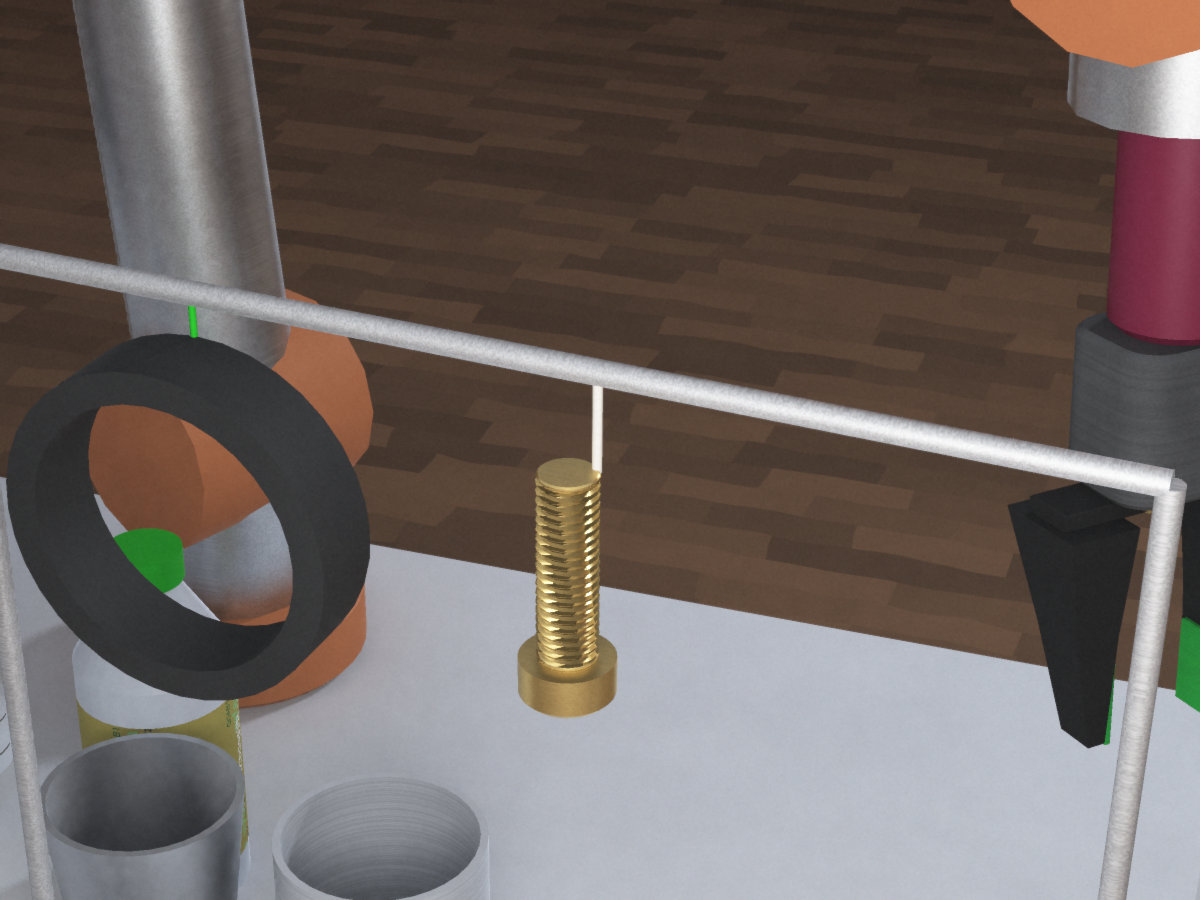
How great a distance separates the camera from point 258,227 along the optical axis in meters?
1.02

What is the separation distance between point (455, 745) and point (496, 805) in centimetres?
4.9

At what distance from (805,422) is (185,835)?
1.520 feet

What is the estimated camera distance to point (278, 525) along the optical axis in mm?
1068

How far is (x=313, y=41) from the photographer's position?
3.87m

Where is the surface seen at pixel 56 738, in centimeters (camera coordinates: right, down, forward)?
(-24.6, 13.1, 105.6)

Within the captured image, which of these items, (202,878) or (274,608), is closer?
(202,878)

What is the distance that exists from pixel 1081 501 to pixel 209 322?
44.2 cm

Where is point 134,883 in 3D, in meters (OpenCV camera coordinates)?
(-0.167, 0.156, 0.837)

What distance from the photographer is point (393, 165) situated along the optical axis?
3377mm

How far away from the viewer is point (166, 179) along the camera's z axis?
38.86 inches

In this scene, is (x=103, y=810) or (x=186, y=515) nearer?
(x=103, y=810)

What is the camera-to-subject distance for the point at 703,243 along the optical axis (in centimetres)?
313.7

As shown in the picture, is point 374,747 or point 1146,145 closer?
point 1146,145

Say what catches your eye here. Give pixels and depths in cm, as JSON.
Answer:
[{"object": "bolt", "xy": [567, 598], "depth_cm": 56.3}]

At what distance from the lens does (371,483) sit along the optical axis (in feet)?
8.35

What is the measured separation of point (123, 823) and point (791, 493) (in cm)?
168.2

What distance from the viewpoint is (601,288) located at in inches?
118.30
